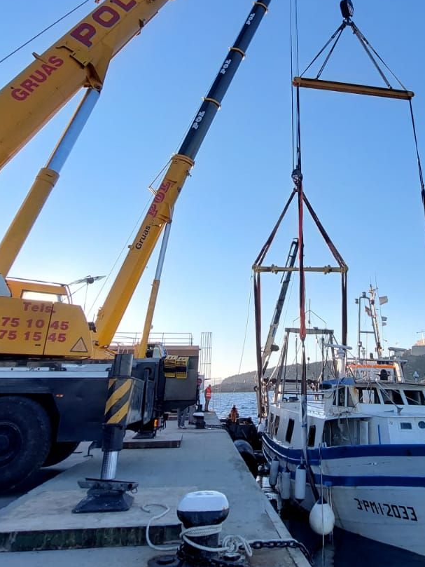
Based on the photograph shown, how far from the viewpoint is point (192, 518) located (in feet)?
12.7

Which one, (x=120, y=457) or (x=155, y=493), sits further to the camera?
(x=120, y=457)

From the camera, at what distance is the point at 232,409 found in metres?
29.6

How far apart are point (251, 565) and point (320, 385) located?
17.0m

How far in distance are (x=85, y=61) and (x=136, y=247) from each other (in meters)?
6.97

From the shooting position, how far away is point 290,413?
59.4ft

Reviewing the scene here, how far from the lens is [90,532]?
4746 mm

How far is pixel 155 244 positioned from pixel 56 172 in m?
5.81

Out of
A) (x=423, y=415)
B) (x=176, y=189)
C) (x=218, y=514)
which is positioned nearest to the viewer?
(x=218, y=514)

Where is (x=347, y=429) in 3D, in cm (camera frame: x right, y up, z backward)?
(365, -375, -1408)

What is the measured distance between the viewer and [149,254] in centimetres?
1671

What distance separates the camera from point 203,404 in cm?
3967

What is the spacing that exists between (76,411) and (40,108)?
5527mm

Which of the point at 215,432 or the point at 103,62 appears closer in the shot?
the point at 103,62

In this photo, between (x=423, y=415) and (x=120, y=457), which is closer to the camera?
(x=120, y=457)

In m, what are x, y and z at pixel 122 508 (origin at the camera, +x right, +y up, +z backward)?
(-0.79, -2.06, -5.55)

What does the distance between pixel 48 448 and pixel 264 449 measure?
14823 millimetres

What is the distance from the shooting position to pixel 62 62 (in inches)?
402

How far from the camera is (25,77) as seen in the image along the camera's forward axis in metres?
9.88

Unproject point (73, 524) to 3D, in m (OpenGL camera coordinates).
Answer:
(-1.08, -1.91, -4.90)

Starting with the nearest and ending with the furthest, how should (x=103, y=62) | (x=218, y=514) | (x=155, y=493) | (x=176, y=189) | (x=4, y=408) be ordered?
(x=218, y=514) < (x=155, y=493) < (x=4, y=408) < (x=103, y=62) < (x=176, y=189)

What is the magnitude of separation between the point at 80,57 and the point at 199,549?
9.53m

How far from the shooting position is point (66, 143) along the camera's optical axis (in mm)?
11434
